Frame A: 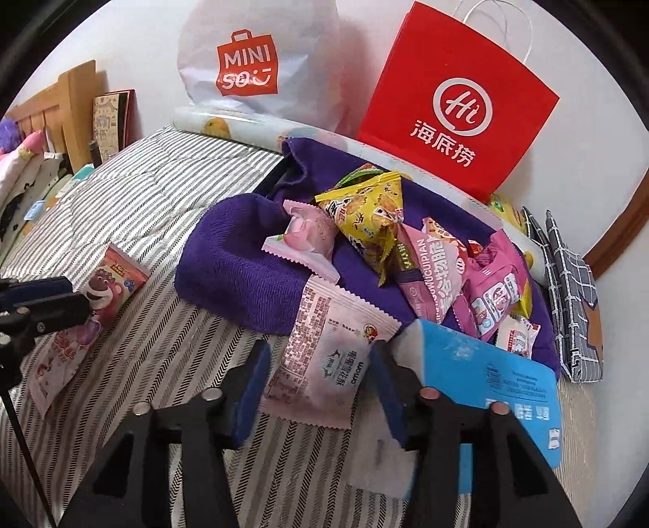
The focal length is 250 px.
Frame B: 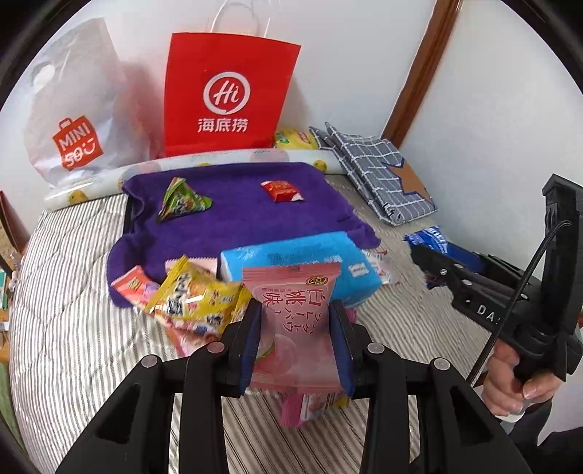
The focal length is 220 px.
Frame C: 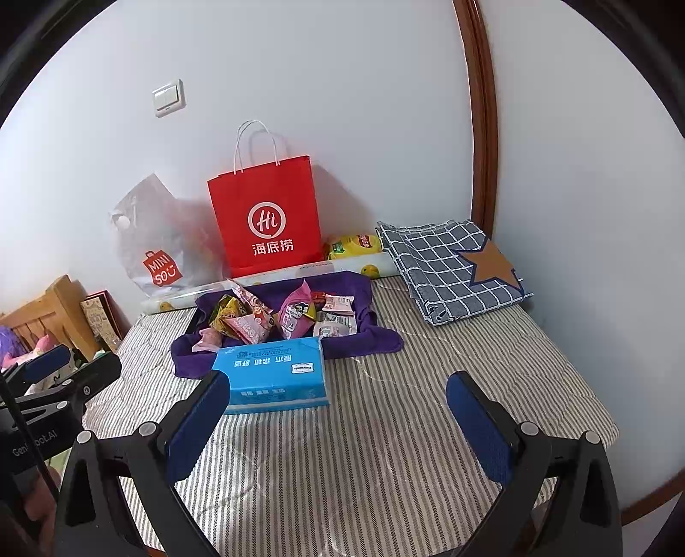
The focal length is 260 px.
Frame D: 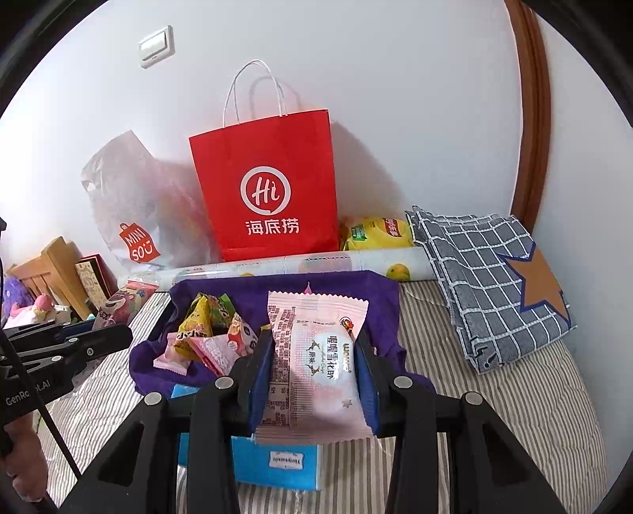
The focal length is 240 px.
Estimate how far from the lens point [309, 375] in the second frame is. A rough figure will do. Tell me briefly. Around 0.10 metres.
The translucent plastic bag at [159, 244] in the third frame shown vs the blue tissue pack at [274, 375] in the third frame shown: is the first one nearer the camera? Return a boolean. False
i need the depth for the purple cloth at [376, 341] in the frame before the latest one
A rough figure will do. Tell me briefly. Approximately 0.39 metres.
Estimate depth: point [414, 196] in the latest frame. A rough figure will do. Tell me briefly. It's about 0.46 metres away.
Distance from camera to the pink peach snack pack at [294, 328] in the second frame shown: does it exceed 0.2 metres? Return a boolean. False
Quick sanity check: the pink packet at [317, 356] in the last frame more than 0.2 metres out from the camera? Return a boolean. False
